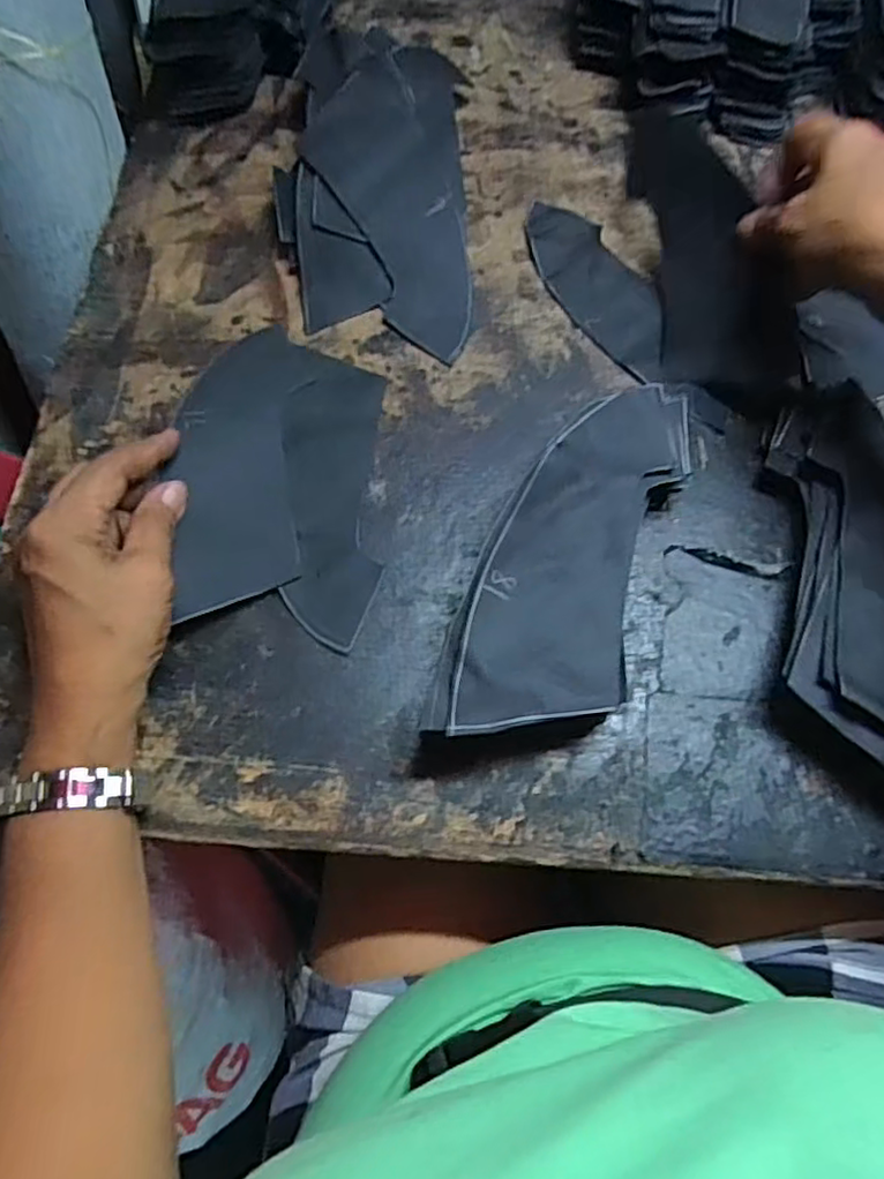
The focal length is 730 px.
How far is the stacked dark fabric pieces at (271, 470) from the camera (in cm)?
37.8
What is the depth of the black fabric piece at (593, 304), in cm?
44.0
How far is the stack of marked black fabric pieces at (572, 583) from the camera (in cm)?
35.2
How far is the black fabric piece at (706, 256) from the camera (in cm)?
41.2
